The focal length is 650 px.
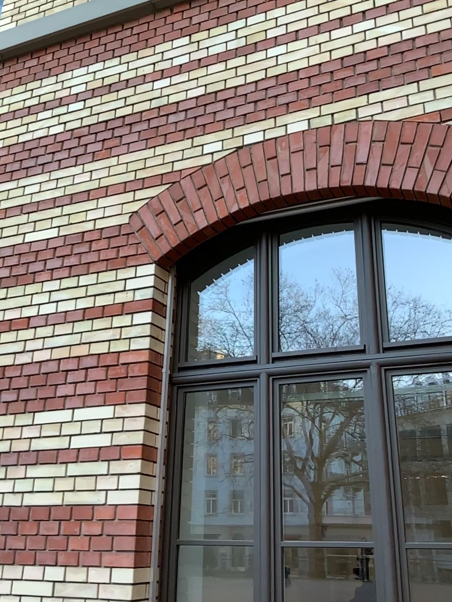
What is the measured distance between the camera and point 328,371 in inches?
131

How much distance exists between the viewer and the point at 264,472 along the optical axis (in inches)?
128

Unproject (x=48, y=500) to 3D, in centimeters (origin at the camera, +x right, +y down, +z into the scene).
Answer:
(-91, 103, 345)

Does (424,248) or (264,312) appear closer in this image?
(264,312)

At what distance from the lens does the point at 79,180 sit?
162 inches

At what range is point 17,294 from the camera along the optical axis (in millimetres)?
4026

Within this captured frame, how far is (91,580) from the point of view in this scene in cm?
321

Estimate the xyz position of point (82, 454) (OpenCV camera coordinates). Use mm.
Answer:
(-741, 794, 3450)

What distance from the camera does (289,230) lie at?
12.2 feet

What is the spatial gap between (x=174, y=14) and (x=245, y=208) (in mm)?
1631

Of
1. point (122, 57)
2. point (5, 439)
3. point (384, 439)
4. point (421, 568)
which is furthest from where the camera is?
point (122, 57)

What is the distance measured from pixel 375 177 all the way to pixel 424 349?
0.89m

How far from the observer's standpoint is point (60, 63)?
457 cm

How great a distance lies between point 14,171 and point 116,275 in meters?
1.29

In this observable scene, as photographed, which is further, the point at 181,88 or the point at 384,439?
the point at 181,88

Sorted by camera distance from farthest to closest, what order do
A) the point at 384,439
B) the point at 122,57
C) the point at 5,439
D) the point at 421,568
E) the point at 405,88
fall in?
1. the point at 122,57
2. the point at 5,439
3. the point at 405,88
4. the point at 384,439
5. the point at 421,568

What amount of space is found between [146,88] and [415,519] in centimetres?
296

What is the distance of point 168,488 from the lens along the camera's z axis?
3.44 metres

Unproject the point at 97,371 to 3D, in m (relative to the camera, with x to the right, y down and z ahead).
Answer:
(-0.69, 0.38, 3.59)

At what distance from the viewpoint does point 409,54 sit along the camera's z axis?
3384mm

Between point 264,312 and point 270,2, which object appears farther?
point 270,2

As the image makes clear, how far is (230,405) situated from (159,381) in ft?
4.40

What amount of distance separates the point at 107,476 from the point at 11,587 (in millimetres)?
728
